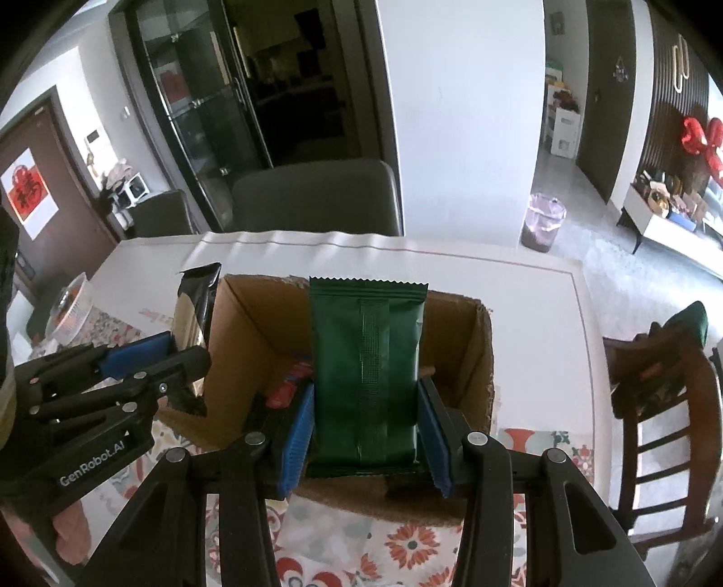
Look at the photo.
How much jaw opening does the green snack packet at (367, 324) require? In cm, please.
4.2 centimeters

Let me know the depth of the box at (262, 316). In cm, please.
I'd estimate 27.4 centimeters.

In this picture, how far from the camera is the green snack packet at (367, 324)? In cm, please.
I'd estimate 11.5 centimeters.

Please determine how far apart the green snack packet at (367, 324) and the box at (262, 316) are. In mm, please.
Close to 192 millimeters.

